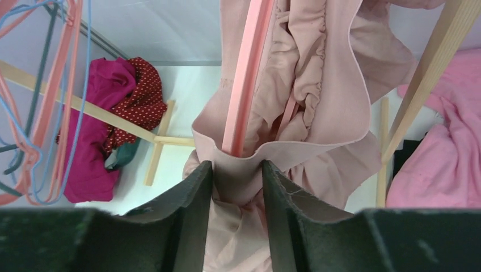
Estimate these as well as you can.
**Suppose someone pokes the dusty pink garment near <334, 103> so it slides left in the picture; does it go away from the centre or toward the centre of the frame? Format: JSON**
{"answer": "toward the centre"}

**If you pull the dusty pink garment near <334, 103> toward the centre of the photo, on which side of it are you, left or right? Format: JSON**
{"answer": "left"}

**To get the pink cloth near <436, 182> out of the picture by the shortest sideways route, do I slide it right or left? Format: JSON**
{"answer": "right"}

